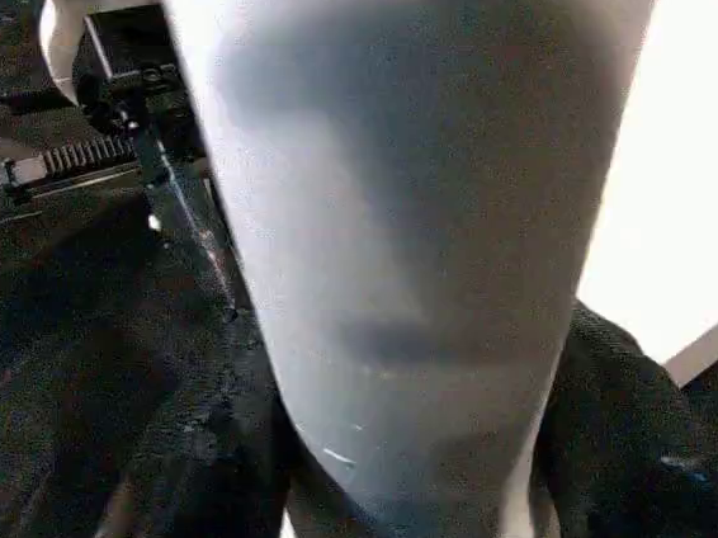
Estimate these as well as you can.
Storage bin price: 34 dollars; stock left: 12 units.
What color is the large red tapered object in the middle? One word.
White
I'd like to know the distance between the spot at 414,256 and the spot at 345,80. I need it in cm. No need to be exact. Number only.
2
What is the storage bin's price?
The storage bin costs 34 dollars.
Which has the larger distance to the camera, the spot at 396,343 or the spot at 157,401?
spot at 157,401
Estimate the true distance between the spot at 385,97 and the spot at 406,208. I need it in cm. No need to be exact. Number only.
1
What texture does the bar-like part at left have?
Evenly spaced ridges
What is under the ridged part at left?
Dark, black material is below the ridged part.
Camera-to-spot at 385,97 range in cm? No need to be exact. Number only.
5
